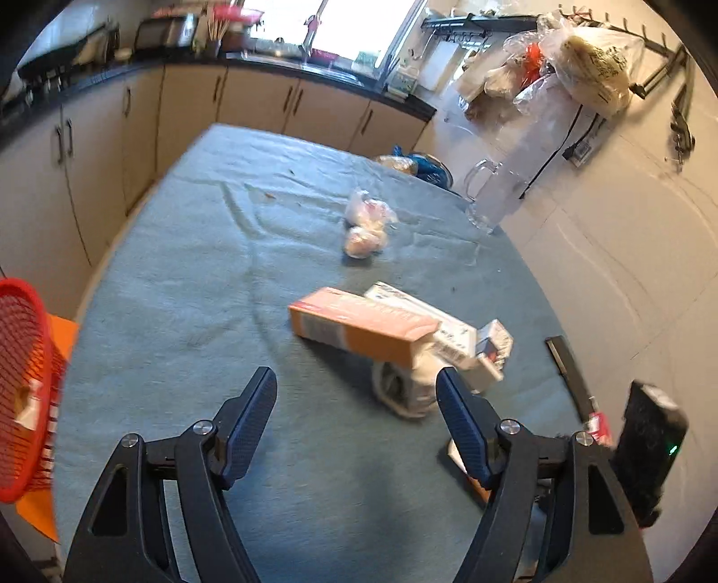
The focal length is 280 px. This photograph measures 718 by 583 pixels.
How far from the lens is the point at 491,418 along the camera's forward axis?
0.077m

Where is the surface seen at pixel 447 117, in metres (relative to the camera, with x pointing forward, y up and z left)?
(1.082, 0.883, -0.438)

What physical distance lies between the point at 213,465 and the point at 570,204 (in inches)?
33.06

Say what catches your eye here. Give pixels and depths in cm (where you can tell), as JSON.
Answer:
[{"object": "blue-grey tablecloth", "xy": [202, 292], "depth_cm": 20.2}, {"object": "crumpled white bag", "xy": [404, 386], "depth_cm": 18.9}, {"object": "white box", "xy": [453, 333], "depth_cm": 24.1}, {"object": "red mesh basket", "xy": [23, 381]}, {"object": "small printed box", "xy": [494, 345], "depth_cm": 25.7}, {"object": "glass jug", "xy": [498, 197]}]

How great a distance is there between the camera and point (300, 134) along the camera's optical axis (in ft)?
3.992

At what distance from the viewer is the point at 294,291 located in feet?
0.799

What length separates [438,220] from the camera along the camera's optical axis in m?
0.475

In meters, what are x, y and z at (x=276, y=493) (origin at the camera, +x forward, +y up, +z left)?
(0.135, -0.121, 0.050)

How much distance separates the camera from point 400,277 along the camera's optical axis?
1.049 ft

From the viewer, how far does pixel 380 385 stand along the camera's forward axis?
20.0cm

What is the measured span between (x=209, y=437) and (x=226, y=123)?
4.942 ft

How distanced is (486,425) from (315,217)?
303mm

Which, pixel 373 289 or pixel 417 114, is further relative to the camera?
pixel 417 114

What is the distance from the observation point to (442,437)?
0.207m

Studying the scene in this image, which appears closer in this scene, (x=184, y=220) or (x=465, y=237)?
(x=184, y=220)

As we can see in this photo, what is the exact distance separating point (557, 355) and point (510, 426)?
407 mm

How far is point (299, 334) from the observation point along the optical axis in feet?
0.694

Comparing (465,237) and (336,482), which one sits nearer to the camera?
(336,482)
